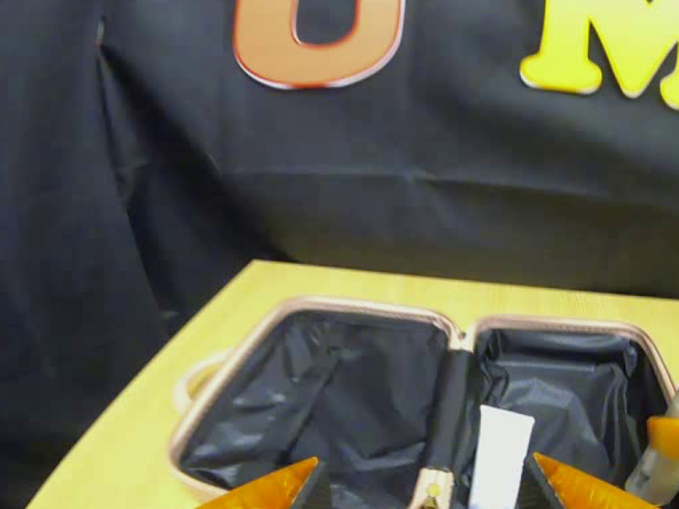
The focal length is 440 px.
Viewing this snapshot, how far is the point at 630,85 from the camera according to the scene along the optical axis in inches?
16.34

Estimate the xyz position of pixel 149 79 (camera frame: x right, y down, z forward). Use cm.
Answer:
(-34.9, -34.4, 63.4)

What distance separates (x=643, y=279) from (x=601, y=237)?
11.4cm

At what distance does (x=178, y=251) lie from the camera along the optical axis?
2.552ft

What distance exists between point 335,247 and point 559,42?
1.594ft

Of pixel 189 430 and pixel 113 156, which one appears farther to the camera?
pixel 113 156

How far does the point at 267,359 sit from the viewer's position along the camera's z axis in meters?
0.42

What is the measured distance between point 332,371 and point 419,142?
0.37m

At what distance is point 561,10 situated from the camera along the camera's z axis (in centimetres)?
40.9

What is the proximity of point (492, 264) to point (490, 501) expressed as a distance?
417 millimetres

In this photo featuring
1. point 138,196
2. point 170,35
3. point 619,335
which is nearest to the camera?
point 619,335

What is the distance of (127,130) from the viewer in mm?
669

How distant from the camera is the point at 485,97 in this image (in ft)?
1.66

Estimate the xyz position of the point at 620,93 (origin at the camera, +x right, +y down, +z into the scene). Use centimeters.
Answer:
(34.8, -25.3, 42.7)

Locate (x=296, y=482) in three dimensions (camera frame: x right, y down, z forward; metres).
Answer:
(-0.018, 0.084, 0.122)

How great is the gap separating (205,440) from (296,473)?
0.23 metres

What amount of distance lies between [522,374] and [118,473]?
457mm

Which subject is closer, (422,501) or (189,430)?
(422,501)

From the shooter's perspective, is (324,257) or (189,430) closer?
(189,430)

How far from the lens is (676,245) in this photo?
0.48 m

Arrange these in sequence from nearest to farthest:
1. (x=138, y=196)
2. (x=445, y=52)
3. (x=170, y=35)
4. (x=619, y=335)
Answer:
(x=619, y=335)
(x=445, y=52)
(x=170, y=35)
(x=138, y=196)

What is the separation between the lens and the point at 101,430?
37.7cm

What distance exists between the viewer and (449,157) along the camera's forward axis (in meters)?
0.56
